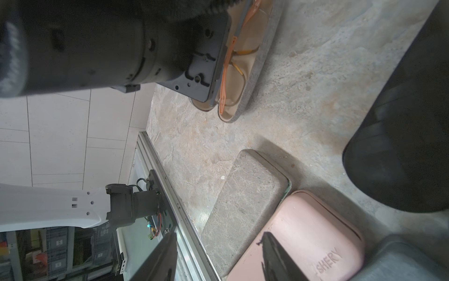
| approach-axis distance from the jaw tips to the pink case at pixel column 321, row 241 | 22 millimeters |
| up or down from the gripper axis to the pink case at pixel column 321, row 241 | down |
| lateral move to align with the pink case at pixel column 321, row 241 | 85 millimeters right |
